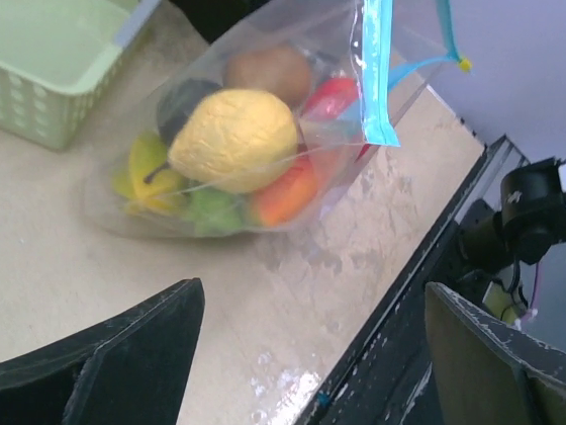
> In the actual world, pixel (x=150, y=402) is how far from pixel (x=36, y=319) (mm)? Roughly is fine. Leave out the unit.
244
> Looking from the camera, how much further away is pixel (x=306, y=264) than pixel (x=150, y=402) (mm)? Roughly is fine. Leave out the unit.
316
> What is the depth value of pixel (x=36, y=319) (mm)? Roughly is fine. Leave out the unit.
311
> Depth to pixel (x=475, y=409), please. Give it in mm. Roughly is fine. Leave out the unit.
90
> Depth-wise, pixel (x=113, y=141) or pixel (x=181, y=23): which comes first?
pixel (x=113, y=141)
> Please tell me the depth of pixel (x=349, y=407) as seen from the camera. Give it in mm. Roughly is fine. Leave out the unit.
368
